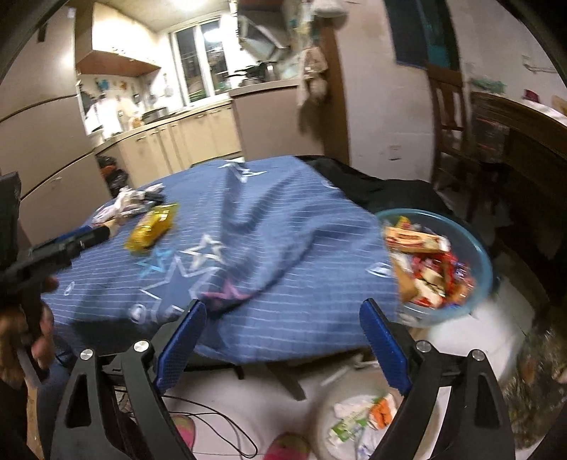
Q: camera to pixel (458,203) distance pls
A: About 45.0 inches.
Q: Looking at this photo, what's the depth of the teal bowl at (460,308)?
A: The camera is 11.1 inches from the teal bowl at (460,308).
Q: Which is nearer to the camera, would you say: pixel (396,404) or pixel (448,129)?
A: Should be pixel (396,404).
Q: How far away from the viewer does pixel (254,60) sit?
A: About 86.5 inches.
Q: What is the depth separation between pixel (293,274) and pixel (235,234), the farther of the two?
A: It's 2.2 inches deeper.
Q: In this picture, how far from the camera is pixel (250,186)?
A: It's roughly 21.4 inches from the lens.
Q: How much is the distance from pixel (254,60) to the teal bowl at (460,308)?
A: Looks like 130.5 inches.
